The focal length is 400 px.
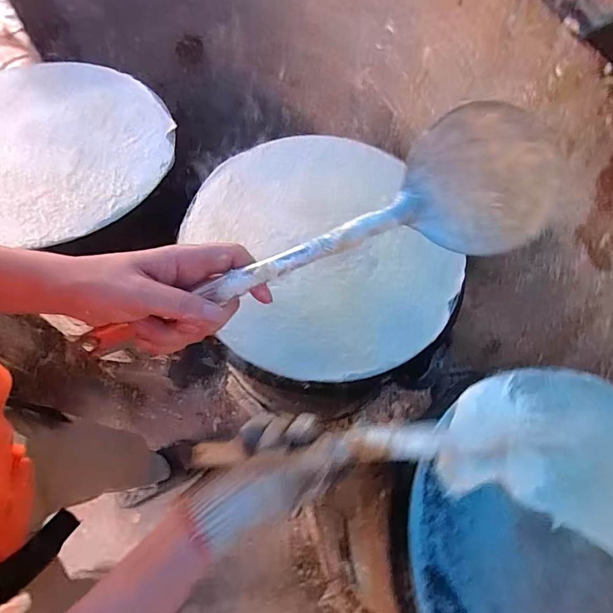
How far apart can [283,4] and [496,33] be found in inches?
20.79

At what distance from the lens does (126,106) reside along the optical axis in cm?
61.7

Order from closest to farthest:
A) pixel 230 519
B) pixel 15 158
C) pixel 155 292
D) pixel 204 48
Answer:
pixel 155 292 < pixel 230 519 < pixel 15 158 < pixel 204 48

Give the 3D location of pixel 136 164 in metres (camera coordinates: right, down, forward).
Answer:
(-0.248, -0.208, 0.573)

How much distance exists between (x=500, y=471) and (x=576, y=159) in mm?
457

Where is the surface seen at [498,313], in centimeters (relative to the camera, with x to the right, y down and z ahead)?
(45.2, 1.5, 93.4)

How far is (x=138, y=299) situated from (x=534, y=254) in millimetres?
742

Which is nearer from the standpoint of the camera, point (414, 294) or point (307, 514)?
point (414, 294)

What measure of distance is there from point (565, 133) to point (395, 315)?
372mm

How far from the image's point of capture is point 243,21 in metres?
0.941

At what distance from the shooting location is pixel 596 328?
70.1 centimetres

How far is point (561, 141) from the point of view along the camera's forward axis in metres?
0.572

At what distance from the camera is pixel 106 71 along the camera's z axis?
65.6 centimetres

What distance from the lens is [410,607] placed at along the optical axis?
1.227ft

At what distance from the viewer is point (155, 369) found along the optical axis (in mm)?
1094

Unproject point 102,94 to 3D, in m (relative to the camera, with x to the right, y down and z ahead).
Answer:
(-0.325, -0.338, 0.623)

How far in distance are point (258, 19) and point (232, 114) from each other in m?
0.276

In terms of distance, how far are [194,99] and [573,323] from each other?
1.106 meters

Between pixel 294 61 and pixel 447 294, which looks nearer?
pixel 447 294

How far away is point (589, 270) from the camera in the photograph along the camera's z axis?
650mm

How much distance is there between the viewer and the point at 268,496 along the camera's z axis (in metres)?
0.302

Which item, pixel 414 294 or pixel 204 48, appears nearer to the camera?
pixel 414 294

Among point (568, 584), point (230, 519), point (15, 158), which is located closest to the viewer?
point (230, 519)
